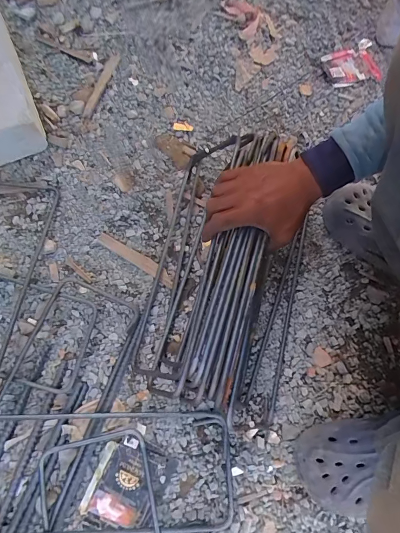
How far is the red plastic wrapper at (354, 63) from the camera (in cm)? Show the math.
Edge pixels: (325, 74), (374, 59)
Real span ~ 10.3 cm
Apparent span = sqrt((374 - 325)**2 + (74 - 59)**2) = 51 px
Focal length ~ 340 px
Depth = focal length * real span / apparent span = 340 * 10.3 / 51 = 68.7 cm
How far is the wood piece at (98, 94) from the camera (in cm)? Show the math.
Edge pixels: (119, 54), (83, 127)
Real span ~ 15.5 cm
Apparent span = sqrt((119 - 83)**2 + (127 - 54)**2) = 81 px
Depth = focal length * real span / apparent span = 340 * 15.5 / 81 = 65.1 cm
